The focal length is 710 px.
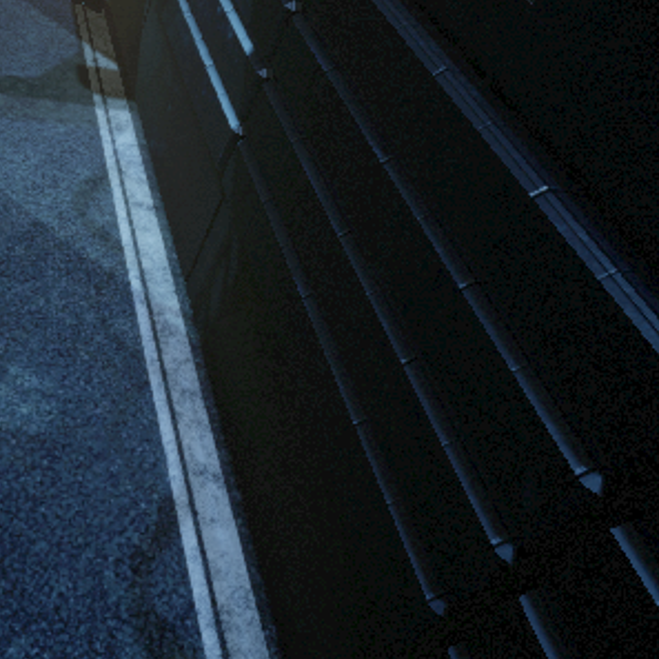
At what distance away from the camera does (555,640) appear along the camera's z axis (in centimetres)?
511

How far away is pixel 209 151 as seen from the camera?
1034 cm

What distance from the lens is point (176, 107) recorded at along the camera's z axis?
38.2 ft

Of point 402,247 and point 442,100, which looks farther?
point 402,247

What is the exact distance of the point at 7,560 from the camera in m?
7.70

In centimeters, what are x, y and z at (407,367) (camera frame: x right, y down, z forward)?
(62, 27, 619)

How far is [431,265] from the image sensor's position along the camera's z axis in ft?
19.2

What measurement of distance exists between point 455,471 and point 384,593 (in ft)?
4.77

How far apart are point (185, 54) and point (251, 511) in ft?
22.6

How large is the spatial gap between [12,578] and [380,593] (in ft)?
12.7

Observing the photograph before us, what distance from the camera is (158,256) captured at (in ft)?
37.4

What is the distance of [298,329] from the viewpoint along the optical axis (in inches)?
302

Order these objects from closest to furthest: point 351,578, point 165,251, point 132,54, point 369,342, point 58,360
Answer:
point 369,342
point 351,578
point 58,360
point 165,251
point 132,54

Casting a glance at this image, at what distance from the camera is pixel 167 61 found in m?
12.1

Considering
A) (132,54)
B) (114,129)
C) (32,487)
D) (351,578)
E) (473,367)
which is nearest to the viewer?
(473,367)

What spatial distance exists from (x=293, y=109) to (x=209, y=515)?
4.97 metres

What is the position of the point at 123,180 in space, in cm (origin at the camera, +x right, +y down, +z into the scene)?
(-370, -266, 1217)

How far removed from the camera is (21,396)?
8.84 m

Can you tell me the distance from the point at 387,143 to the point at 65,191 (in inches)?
276

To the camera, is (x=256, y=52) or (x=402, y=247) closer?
(x=402, y=247)

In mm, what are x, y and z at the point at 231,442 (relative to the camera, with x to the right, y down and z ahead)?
(-1307, 1411, 9615)

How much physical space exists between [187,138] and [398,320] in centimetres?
632

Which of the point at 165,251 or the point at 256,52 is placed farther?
the point at 165,251
